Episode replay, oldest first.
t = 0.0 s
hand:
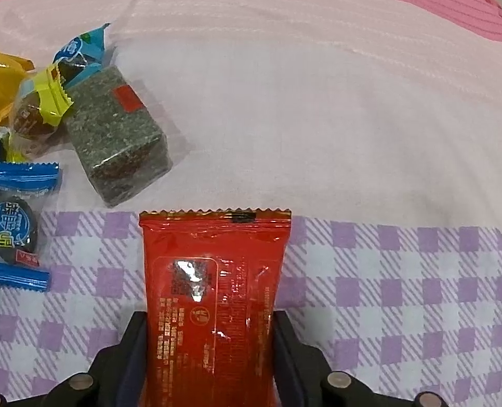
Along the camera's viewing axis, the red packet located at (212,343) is 106 mm out.
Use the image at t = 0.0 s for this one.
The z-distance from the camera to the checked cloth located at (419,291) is 148 mm.
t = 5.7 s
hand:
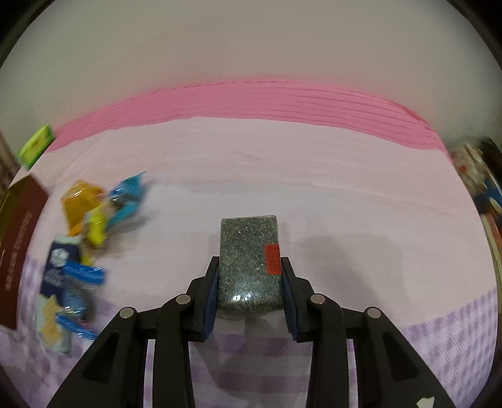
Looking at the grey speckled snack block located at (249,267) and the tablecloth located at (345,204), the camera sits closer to the grey speckled snack block.
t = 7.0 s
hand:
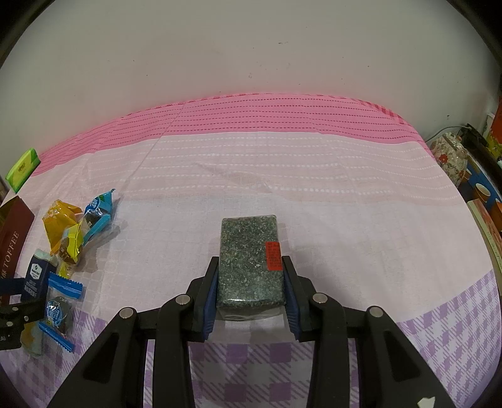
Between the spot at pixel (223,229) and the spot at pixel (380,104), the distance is 466 mm.
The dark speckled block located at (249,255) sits 110 mm from the camera.
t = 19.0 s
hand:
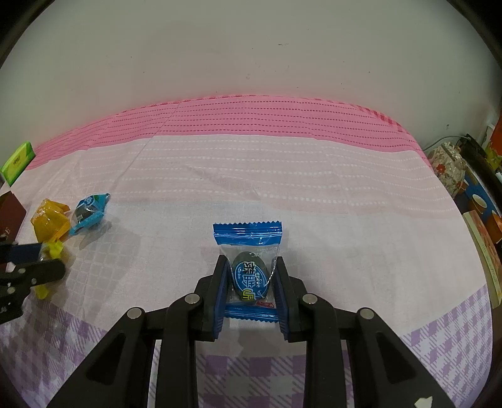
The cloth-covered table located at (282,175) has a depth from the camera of 188 mm.
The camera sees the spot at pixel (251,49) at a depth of 259 mm.
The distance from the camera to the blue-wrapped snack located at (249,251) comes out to 110 mm.
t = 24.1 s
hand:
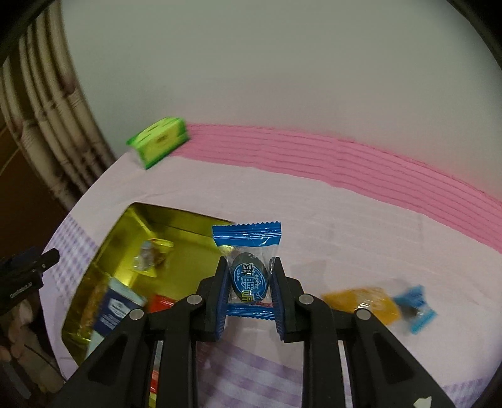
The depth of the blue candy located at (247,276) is 101 mm.
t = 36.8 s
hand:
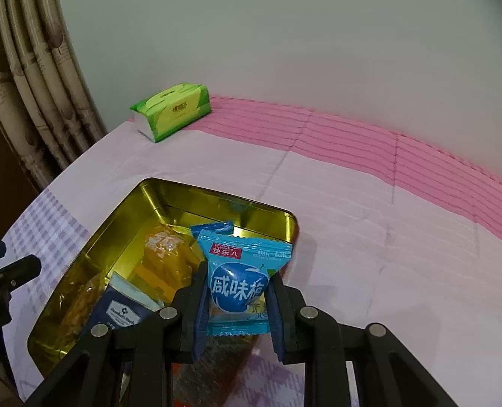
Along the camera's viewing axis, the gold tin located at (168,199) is 256 mm out.
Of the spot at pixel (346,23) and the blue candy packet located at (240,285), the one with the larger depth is the spot at pixel (346,23).
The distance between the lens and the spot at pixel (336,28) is 278 mm.
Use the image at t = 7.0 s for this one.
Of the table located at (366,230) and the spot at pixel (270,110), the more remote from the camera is the spot at pixel (270,110).
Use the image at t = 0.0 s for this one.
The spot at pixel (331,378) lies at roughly 79 mm from the camera.
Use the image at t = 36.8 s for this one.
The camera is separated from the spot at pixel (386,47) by 256 mm.
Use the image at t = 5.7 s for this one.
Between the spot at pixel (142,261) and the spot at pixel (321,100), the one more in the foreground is the spot at pixel (142,261).
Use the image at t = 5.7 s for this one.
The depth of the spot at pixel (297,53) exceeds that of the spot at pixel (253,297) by 169 mm.
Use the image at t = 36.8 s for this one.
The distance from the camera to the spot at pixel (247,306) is 99 mm.
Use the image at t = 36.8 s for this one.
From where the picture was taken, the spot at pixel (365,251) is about 210 mm away.
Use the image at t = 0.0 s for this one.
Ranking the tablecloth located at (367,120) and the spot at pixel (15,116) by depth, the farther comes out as the tablecloth located at (367,120).
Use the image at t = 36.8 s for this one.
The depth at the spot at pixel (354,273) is 195 mm.
